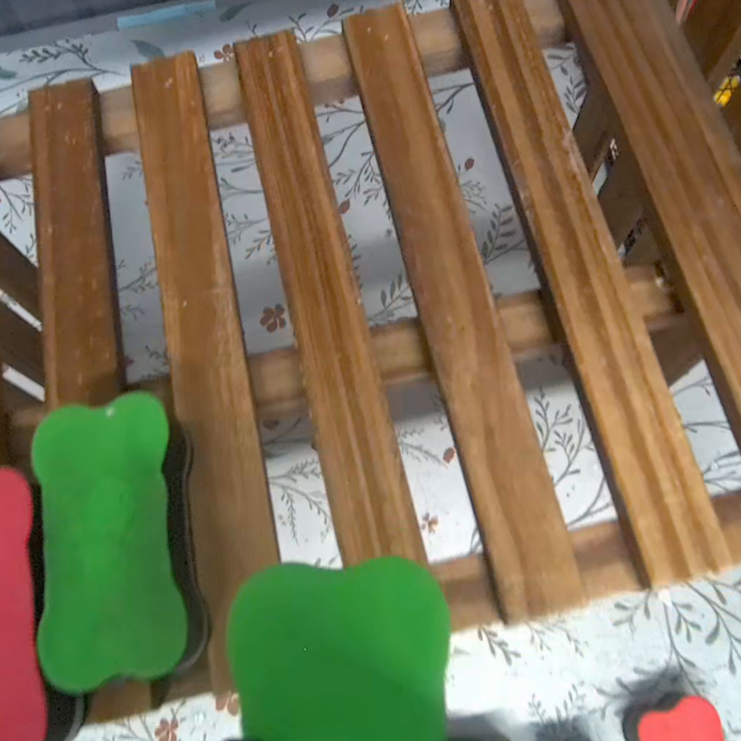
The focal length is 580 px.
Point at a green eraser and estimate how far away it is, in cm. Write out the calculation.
Position in the image: (114, 628)
Endpoints: (91, 408), (116, 678)
Apparent size = sqrt((116 - 91)^2 + (678 - 408)^2) = 271 px
Real size ≈ 6.5 cm
Distance from the camera = focal length * real size / apparent size = 580 * 6.5 / 271 = 13.9 cm
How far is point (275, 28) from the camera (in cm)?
40.3
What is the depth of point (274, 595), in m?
0.095
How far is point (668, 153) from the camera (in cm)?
18.4
